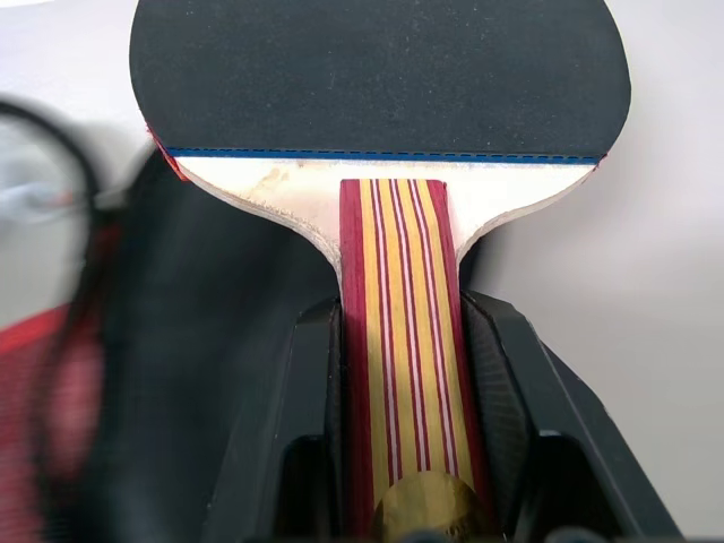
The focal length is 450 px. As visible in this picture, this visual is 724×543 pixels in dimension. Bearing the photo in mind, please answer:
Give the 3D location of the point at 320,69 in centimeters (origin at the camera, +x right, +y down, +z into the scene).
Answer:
(-0.9, -5.4, 11.8)

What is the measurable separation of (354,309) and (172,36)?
0.300ft

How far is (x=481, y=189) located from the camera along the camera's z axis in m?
0.109

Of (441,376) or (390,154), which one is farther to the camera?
(390,154)

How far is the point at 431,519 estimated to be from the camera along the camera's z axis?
0.066m

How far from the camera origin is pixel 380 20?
12.4 centimetres

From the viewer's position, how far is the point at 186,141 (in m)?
0.110

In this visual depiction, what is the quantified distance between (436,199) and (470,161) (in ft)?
0.058

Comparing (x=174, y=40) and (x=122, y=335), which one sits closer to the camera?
(x=174, y=40)

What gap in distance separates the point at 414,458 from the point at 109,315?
0.147 m

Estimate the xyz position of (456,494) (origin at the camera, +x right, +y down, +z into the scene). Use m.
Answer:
(0.015, 0.034, 0.067)

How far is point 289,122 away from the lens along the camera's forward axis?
0.113m

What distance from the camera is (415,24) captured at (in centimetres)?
12.5

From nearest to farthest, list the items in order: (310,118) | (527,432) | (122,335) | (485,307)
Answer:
(527,432), (485,307), (310,118), (122,335)

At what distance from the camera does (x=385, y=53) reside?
0.121m

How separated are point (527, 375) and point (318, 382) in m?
0.030

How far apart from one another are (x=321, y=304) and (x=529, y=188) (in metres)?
0.061

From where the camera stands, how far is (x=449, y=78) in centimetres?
12.0

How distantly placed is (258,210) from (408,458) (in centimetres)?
6.7

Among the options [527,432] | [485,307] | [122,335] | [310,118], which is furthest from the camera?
[122,335]

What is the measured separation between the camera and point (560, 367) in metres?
0.068

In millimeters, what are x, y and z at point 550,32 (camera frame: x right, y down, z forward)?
(56, -69, 128)

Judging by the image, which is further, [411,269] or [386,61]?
[386,61]
